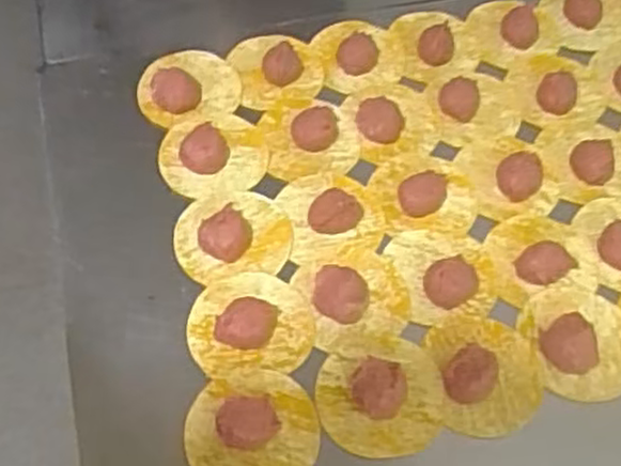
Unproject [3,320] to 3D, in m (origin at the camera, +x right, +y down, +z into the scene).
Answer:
(-0.543, 0.154, 1.393)

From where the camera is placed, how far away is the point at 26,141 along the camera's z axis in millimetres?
1548

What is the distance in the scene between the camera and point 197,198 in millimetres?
593

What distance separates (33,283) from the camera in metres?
1.41

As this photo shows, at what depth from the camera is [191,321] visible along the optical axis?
53.9 cm

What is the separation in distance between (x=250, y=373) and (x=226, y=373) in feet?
0.05

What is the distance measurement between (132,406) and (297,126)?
0.815ft

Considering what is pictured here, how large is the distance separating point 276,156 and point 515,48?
237 millimetres

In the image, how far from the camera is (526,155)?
0.61 meters

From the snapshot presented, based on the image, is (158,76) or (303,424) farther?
(158,76)

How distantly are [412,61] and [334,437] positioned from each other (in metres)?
0.33

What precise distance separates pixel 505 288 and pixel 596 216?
0.320 ft

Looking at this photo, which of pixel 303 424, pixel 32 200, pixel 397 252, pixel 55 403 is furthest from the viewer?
pixel 32 200

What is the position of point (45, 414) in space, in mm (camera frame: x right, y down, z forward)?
(-431, 295, 1282)

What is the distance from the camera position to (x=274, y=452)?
0.50 m

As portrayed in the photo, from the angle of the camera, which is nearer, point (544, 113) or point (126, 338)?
point (126, 338)

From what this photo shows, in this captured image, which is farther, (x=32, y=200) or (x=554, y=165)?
(x=32, y=200)

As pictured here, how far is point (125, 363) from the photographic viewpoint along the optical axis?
1.711ft

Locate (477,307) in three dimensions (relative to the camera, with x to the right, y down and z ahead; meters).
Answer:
(0.116, 0.052, 0.555)

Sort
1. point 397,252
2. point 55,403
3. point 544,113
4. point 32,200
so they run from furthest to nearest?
point 32,200 → point 55,403 → point 544,113 → point 397,252

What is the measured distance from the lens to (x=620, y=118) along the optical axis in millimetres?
647

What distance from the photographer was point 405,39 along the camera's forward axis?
0.68m

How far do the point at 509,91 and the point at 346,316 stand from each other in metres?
0.25
